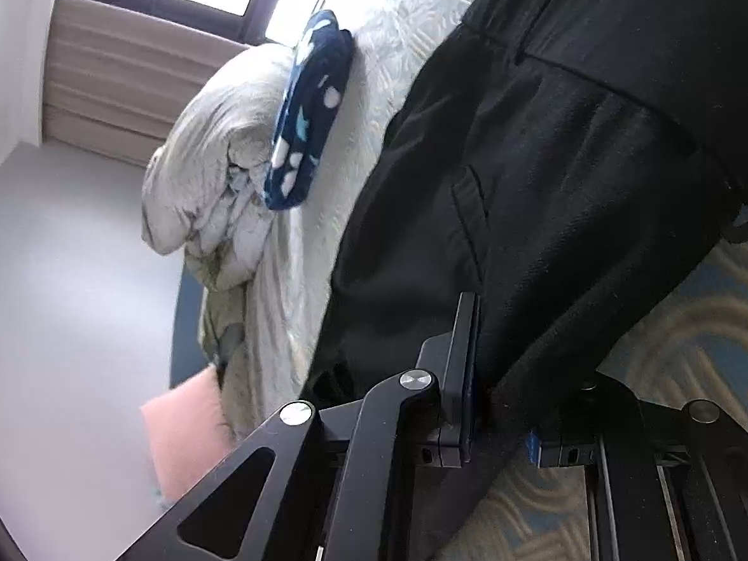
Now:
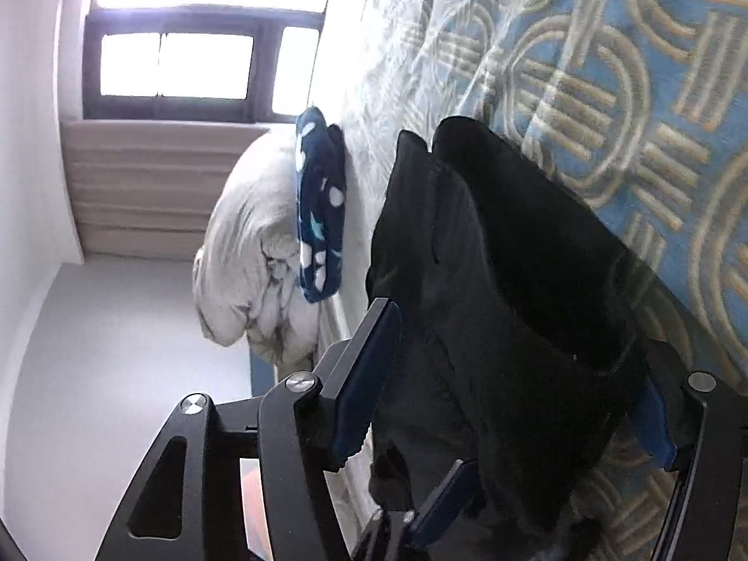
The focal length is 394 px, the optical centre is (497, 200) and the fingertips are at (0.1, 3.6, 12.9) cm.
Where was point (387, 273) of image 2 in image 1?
[435, 102]
